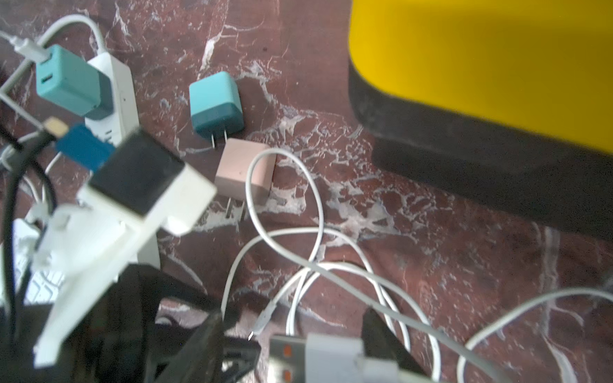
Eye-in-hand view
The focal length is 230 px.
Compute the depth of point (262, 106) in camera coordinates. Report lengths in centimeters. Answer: 21.8 cm
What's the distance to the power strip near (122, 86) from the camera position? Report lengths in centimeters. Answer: 23.2 cm
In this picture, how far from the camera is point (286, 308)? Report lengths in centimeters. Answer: 18.6 cm
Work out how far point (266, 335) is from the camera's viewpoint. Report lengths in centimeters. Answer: 18.5 cm
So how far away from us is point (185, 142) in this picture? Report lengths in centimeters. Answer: 22.5 cm
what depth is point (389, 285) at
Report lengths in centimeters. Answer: 17.4 cm
